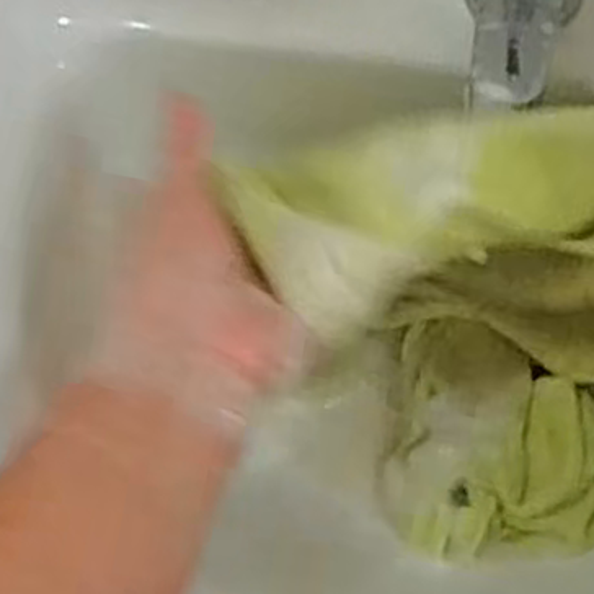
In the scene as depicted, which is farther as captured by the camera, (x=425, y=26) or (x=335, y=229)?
(x=425, y=26)

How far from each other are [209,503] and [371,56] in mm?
238

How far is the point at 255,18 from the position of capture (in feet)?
1.756

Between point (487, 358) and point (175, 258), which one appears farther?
point (487, 358)

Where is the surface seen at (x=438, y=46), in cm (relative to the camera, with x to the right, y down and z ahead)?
(6.4, -11.3, 52.5)

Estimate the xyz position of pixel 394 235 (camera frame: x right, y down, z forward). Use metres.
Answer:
(0.034, -0.022, 0.408)

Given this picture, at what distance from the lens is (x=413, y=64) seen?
527 mm

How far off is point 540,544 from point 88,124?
28.0cm

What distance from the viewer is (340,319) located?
1.348 feet

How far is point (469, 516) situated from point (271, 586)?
0.095 meters

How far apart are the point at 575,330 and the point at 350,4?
17.9cm

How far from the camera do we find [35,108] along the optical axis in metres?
0.527

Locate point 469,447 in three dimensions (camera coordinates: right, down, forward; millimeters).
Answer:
(79, 69, 519)

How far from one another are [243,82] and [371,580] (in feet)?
0.776

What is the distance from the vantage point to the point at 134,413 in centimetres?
36.1

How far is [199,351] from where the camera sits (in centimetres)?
38.5

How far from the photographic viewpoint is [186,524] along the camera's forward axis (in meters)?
0.377

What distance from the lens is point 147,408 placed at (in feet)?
1.197

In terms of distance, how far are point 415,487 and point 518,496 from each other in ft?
0.156

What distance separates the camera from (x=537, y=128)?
41.4 centimetres

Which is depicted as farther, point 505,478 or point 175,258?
point 505,478
